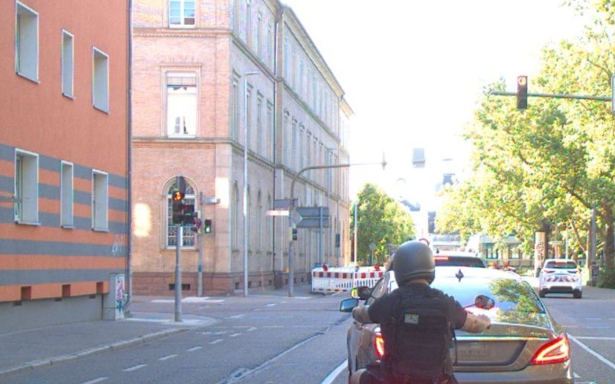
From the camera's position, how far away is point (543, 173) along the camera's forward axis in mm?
70140

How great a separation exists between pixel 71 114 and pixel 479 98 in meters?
50.2

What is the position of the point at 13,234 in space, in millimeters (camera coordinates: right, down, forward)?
(-5574, 786, 24033)

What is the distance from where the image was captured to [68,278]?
89.4ft

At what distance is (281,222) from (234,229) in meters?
10.0

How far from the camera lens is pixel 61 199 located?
26820 mm

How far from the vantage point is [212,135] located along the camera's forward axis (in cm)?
4934

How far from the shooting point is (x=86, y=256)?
28.5 m

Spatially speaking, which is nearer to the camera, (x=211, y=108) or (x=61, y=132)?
(x=61, y=132)

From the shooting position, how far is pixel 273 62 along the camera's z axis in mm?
60925

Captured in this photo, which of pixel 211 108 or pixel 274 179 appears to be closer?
pixel 211 108

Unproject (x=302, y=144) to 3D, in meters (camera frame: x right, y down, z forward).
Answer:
(-0.25, -2.63, 70.68)

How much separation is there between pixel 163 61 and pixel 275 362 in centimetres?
3256

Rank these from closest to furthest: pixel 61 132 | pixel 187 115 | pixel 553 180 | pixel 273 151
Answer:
pixel 61 132 < pixel 187 115 < pixel 273 151 < pixel 553 180

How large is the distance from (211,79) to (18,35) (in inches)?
943

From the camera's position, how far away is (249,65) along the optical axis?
178 ft

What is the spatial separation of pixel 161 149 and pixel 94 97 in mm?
19339

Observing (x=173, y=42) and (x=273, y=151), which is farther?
(x=273, y=151)

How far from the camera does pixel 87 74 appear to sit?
28.7m

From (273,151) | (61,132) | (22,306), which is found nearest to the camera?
(22,306)

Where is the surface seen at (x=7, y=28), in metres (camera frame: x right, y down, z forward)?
(-5.59, -2.91, 23.84)

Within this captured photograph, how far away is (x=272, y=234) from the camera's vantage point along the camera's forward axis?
60.7m

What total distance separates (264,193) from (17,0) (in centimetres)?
3393
